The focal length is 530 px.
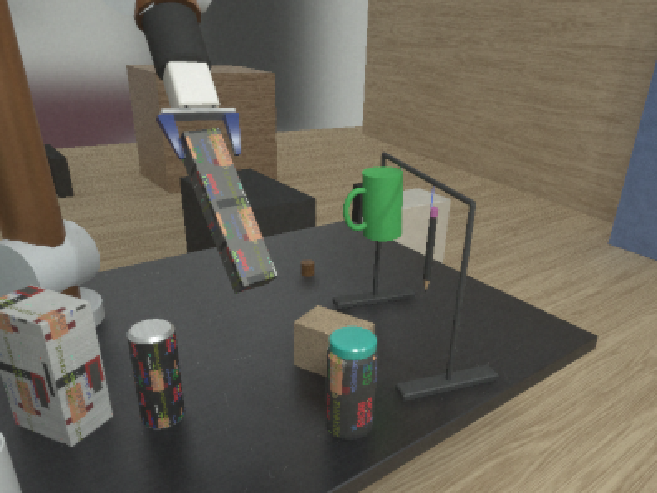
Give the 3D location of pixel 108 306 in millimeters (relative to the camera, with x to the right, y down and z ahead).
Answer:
(-384, 109, 980)

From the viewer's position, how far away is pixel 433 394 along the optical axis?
740 mm

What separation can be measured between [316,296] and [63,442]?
0.493m

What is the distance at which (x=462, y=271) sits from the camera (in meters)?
0.690

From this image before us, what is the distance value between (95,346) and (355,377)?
31.3 cm

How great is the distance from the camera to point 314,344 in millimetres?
773

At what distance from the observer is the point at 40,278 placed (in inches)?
32.17

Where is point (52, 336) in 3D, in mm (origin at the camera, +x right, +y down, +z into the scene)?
(-296, 99, 604)

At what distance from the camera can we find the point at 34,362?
0.622 m

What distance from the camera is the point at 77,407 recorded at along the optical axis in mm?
649

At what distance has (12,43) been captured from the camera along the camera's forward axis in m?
0.769

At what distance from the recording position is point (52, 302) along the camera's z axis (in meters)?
0.637

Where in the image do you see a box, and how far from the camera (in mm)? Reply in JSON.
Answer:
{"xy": [48, 362], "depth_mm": 609}
